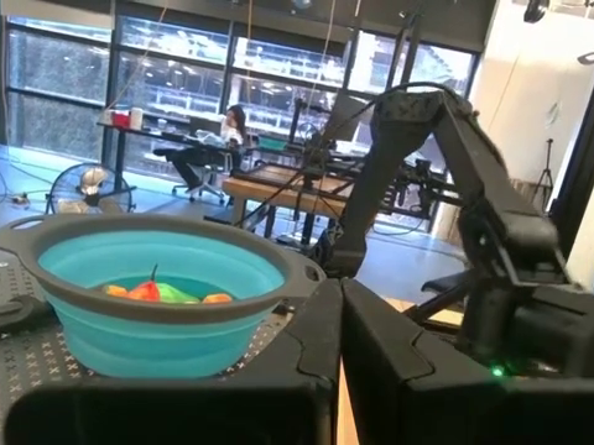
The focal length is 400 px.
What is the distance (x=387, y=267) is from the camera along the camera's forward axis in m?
3.340

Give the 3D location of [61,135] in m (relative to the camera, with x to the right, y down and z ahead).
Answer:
(-2.628, -0.973, 4.517)

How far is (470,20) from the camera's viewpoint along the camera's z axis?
3.780 meters

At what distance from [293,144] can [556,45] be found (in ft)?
9.459

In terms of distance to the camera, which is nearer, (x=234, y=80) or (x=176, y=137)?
(x=176, y=137)

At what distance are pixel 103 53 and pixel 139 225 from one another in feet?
15.270

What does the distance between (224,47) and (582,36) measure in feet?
11.075

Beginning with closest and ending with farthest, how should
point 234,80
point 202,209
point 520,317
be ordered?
point 520,317
point 202,209
point 234,80

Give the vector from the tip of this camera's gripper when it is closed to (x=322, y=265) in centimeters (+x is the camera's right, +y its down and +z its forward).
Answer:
(3.0, 5.2, 57.1)

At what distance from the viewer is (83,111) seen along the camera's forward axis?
174.29 inches

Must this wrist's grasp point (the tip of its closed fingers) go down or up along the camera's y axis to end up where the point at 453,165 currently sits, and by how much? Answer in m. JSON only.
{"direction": "up", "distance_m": 0.081}

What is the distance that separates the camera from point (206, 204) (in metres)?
3.743

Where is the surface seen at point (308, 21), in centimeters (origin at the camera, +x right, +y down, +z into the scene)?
(11.5, -193.6, 385.6)

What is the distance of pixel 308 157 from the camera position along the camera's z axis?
180.4cm

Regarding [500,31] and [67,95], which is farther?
[67,95]

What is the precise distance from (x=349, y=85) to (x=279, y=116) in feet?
2.564

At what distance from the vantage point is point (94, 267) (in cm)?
35.2

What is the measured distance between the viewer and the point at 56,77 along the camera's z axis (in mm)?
4380

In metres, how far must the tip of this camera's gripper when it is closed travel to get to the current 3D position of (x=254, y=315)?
0.179

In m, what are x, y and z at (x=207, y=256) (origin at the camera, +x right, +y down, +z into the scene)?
(-0.090, 0.034, 0.404)

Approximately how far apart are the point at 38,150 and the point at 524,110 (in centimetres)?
515.1

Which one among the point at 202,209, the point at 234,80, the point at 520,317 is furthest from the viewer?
the point at 234,80

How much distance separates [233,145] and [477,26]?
8.516ft

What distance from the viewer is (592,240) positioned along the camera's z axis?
3588 mm

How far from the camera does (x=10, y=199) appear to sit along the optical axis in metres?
3.546

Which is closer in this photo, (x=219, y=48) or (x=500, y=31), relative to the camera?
(x=500, y=31)

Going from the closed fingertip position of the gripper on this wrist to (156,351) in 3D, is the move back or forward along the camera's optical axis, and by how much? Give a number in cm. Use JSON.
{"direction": "forward", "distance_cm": 14.9}
